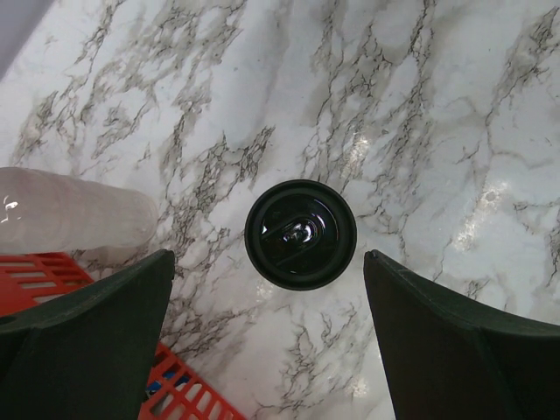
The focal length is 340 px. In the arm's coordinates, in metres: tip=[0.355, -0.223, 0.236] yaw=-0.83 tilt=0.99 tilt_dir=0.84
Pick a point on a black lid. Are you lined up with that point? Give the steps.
Black lid: at (300, 227)
Spot straight below the gripper: (297, 254)
Error right in the picture ~ 0.003 m
Error up in the picture ~ 0.021 m
Picture right, in the arm's axes = (cos(yaw), sin(yaw)) = (cos(-0.83), sin(-0.83)) = (0.675, -0.738)
Picture up, in the arm's axes = (-sin(yaw), cos(yaw)) = (0.738, 0.675)
Move = error right * picture right + error up * picture up = 0.003 * (0.675, -0.738) + 0.021 * (0.738, 0.675) = (0.018, 0.012) m
Goal = tip + move = (0.355, -0.223) + (0.018, 0.012) = (0.373, -0.211) m
Length of the move = sqrt(0.018**2 + 0.012**2) = 0.022 m
Lined up (within 0.02 m)? 0.022 >= 0.02, so no
